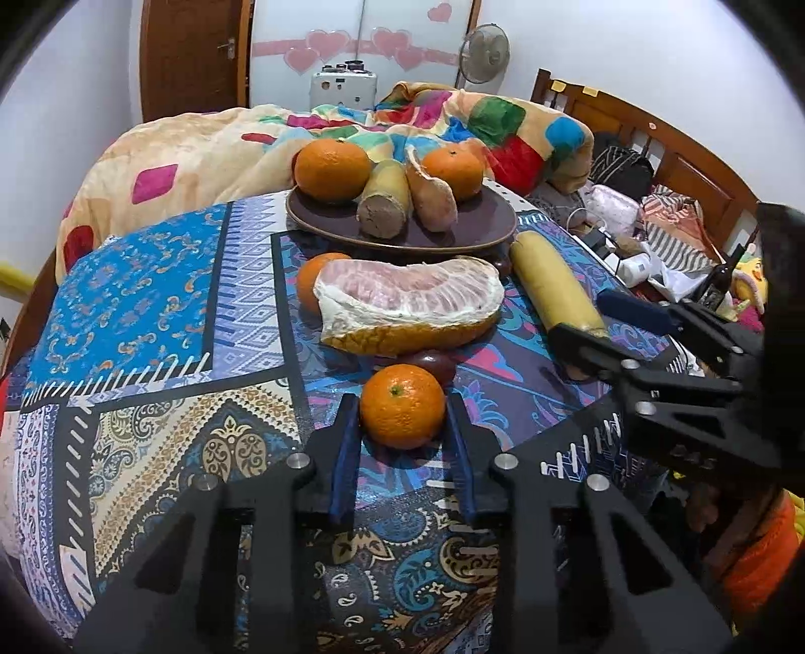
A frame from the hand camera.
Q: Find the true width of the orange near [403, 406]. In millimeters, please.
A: Approximately 32 mm.
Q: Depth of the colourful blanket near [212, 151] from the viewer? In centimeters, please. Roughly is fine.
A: Roughly 42 cm.
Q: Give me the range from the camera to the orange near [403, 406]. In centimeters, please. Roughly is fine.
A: Roughly 10 cm from the viewpoint.
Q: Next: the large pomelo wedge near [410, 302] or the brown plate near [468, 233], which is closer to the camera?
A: I'd say the large pomelo wedge.
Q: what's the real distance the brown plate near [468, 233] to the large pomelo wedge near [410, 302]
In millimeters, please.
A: Straight line: 129 mm.
